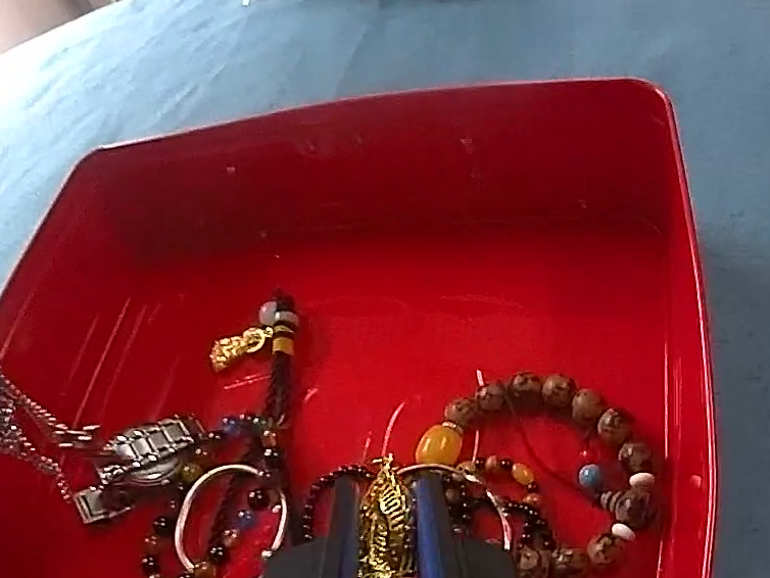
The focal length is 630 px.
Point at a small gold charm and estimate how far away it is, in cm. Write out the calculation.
Pixel: (252, 341)
Endpoints: (210, 361), (268, 326)
Span in the image = √((268 − 210)² + (361 − 326)²) = 68 px
True span ≈ 2.9 cm
Depth = focal length × true span / span in the image = 630 × 2.9 / 68 = 26.9 cm
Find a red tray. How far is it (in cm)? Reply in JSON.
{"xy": [450, 240], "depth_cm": 25.4}
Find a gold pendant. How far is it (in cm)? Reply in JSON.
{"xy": [388, 507], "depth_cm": 19.5}
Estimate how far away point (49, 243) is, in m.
0.247
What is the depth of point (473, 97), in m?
0.200
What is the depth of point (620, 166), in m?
0.205
